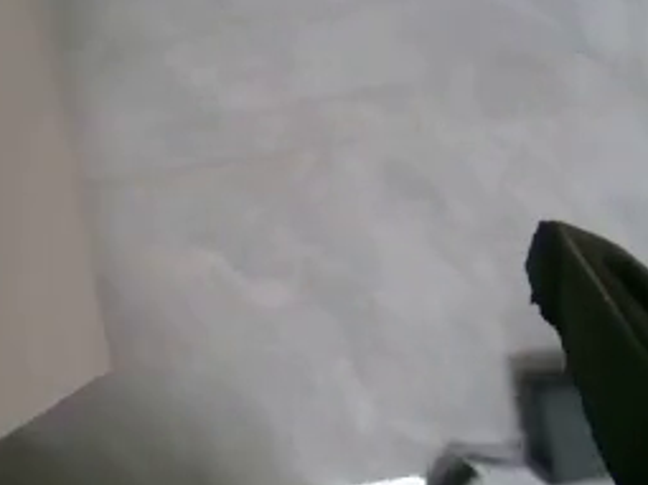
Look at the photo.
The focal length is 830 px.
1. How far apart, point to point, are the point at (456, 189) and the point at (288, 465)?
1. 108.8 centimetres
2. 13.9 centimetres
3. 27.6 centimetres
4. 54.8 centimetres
3
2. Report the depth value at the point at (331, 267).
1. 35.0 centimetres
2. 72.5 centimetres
2
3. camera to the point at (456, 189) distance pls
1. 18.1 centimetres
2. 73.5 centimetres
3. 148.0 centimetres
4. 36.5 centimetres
2
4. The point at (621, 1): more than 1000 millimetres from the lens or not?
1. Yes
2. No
2
